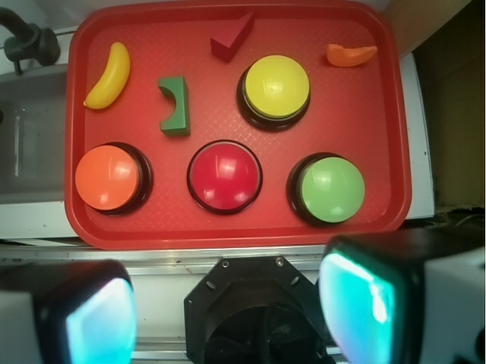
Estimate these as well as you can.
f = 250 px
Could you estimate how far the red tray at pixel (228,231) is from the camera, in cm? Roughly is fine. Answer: Roughly 31 centimetres.
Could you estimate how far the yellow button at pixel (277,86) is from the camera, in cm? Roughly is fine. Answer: Roughly 28 centimetres.
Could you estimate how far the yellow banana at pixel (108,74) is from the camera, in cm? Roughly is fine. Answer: Roughly 30 centimetres.
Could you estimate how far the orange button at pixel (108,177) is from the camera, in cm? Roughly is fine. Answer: Roughly 27 centimetres.
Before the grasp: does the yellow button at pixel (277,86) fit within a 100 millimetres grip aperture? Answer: Yes
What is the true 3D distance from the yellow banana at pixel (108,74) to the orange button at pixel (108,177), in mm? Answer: I'd say 129 millimetres.
